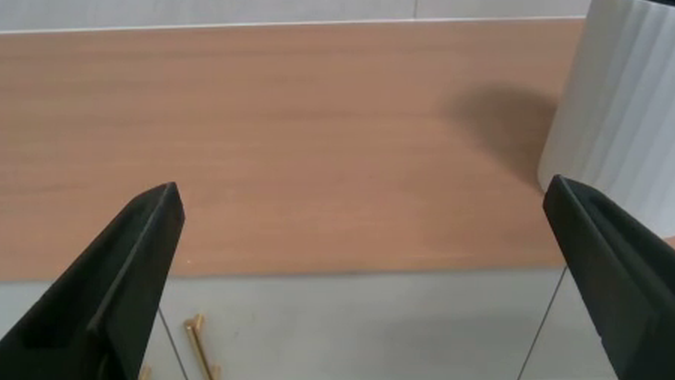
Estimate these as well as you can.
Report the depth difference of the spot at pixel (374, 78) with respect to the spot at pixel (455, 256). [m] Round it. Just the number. 0.29
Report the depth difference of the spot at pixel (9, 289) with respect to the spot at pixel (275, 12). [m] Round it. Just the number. -0.48
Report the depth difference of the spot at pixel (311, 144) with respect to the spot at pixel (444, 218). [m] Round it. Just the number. 0.10
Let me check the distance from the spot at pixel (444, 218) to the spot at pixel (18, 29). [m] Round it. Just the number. 0.86
